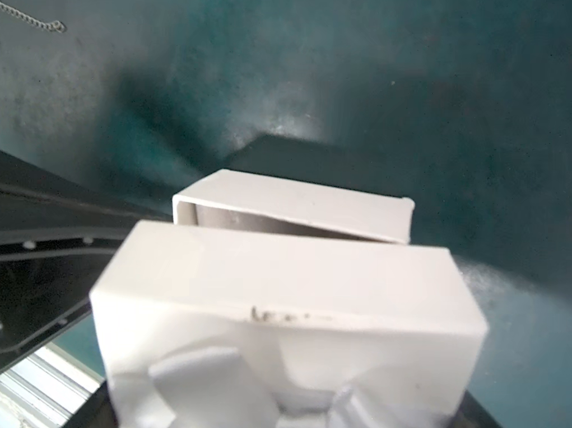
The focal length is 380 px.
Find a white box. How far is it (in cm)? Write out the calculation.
Location: (352, 217)
Endpoints: (174, 194), (411, 216)
Size in pixels = sqrt((411 - 174)**2 + (216 - 194)**2) = 238 px
True size ~ 7.3 cm
Depth = focal length * true size / size in pixels = 380 * 7.3 / 238 = 11.7 cm
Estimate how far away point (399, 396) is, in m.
0.07
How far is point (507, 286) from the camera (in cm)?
12.0
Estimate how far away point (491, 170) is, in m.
0.11
